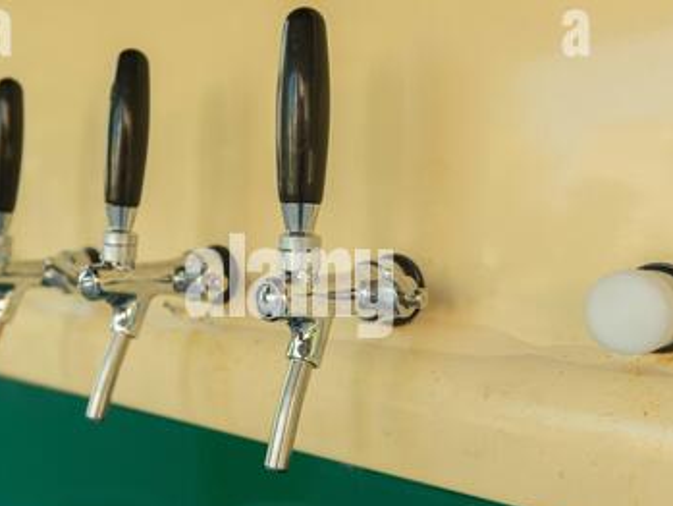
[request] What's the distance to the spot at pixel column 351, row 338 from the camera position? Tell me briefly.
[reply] The spot at pixel column 351, row 338 sits about 73.4 cm away.
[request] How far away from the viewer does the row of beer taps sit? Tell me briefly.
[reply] Somewhere near 71.7 cm.
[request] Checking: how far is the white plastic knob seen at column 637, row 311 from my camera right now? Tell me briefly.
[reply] The depth is 57.2 cm.
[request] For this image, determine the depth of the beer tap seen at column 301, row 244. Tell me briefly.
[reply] Somewhere near 64.5 cm.
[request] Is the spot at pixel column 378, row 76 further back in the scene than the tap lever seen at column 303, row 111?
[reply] yes
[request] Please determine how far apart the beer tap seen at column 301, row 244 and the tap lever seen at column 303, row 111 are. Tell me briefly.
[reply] Around 7.1 cm, point to point.
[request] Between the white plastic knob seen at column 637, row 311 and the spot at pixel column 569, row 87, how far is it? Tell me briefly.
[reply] 15.0 cm or so.
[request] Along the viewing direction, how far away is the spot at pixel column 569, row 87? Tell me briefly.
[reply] 65.7 cm, roughly.
